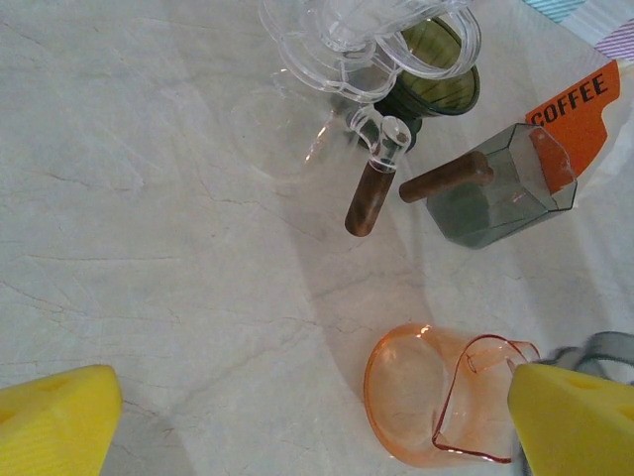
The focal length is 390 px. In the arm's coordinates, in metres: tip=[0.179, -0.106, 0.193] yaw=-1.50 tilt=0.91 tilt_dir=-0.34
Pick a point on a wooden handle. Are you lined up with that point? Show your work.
Wooden handle: at (371, 193)
Where the gripper would land if lowered straight down: (185, 385)
Offset right in the image: about 0.099 m
Offset up in the image: about 0.121 m
Image right, in the arm's axes = (cos(yaw), sin(yaw)) = (cos(-1.50), sin(-1.50)) = (0.071, -0.997)
Image up, in the arm's axes = (-sin(yaw), cos(yaw)) = (0.997, 0.071)
Move = offset right * image right + offset up * image up = 0.099 * (0.071, -0.997) + 0.121 * (0.997, 0.071) = (0.128, -0.090) m
Goal = tip + move = (0.179, -0.106) + (0.128, -0.090) = (0.307, -0.196) m
Length of the move = sqrt(0.128^2 + (-0.090)^2) = 0.156 m
Lined up (within 0.02 m)? 0.156 >= 0.02, so no
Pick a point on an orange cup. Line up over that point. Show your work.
Orange cup: at (436, 407)
Where the gripper would land if lowered straight down: (185, 385)
Offset right in the image: about 0.201 m
Offset up in the image: about -0.019 m
Image right, in the arm's axes = (cos(yaw), sin(yaw)) = (cos(-1.50), sin(-1.50)) = (0.071, -0.997)
Image up, in the arm's axes = (-sin(yaw), cos(yaw)) = (0.997, 0.071)
Move = offset right * image right + offset up * image up = 0.201 * (0.071, -0.997) + (-0.019) * (0.997, 0.071) = (-0.005, -0.202) m
Goal = tip + move = (0.179, -0.106) + (-0.005, -0.202) = (0.174, -0.308) m
Length of the move = sqrt((-0.005)^2 + (-0.202)^2) = 0.202 m
Lined up already (within 0.02 m)? 0.202 >= 0.02, so no
